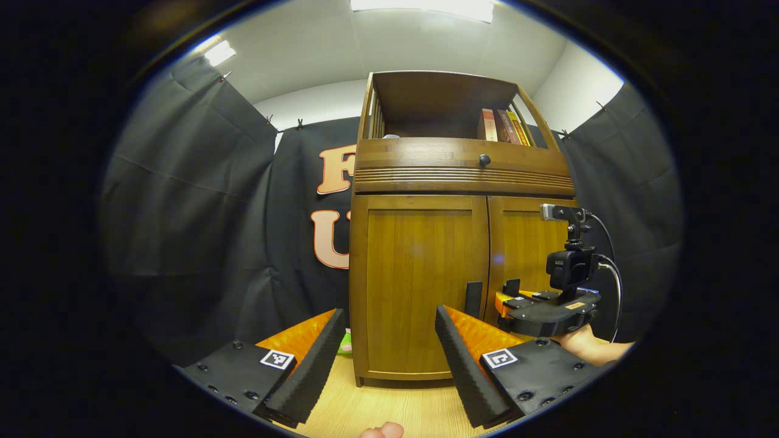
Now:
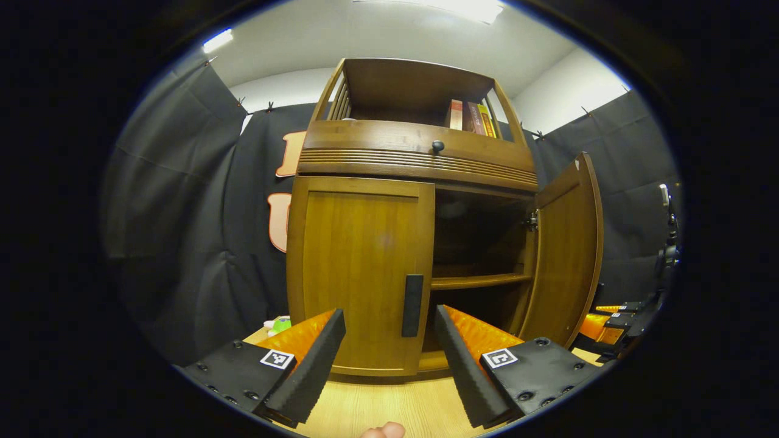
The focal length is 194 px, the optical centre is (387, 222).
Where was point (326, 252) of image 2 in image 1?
[389, 267]
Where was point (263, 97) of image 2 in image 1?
[289, 113]
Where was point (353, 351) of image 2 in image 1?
[410, 357]
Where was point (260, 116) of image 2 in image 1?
[291, 134]
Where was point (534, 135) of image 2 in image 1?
[560, 134]
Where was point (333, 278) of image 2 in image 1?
[396, 291]
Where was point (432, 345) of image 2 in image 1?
hidden
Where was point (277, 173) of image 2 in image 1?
[319, 190]
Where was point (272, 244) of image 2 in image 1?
[318, 259]
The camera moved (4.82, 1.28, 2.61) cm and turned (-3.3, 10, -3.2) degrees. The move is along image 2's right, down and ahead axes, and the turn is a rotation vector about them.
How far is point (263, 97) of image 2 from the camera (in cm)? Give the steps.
Match in image 1: (289, 113)
Lens distortion: too large to triangulate
Depth by eye ≈ 90.1 cm
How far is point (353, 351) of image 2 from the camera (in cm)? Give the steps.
Match in image 1: (410, 357)
Lens distortion: too large to triangulate
Depth by eye ≈ 33.6 cm
